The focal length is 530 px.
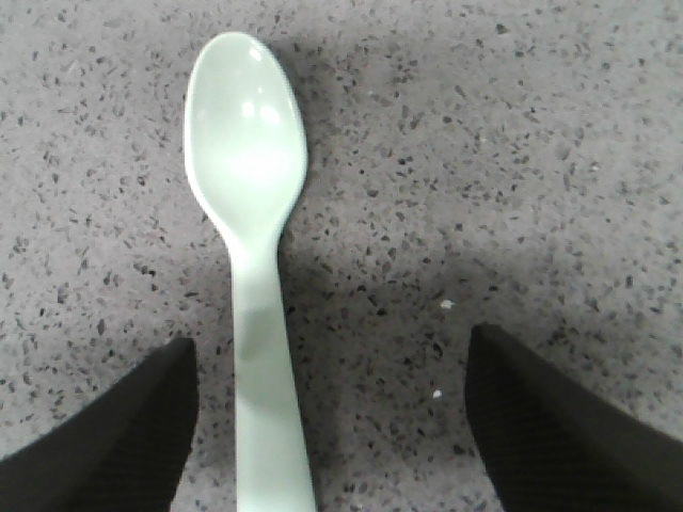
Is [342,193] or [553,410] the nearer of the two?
[553,410]

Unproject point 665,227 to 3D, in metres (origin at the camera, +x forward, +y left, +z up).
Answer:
(0.151, -0.095, 0.002)

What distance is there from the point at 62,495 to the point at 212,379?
87 millimetres

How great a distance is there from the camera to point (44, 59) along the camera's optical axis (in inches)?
6.05

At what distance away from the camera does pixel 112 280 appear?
0.491 ft

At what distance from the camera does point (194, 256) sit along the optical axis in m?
0.150

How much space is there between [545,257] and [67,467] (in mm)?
128

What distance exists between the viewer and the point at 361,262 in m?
0.150

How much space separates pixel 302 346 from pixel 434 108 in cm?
7.8

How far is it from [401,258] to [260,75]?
63 mm

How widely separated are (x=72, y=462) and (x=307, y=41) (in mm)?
124

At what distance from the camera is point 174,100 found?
0.502 ft

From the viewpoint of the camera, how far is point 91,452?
71mm

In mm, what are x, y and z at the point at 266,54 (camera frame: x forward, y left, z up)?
(141, 17, 48)

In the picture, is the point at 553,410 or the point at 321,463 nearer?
the point at 553,410

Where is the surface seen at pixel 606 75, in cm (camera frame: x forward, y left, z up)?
(15.4, -8.0, 4.6)

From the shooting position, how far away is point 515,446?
0.293ft

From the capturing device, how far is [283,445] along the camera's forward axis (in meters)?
0.138

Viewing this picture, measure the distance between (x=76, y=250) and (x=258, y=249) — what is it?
0.054 meters

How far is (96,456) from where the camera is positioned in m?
0.071

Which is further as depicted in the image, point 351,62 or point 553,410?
point 351,62
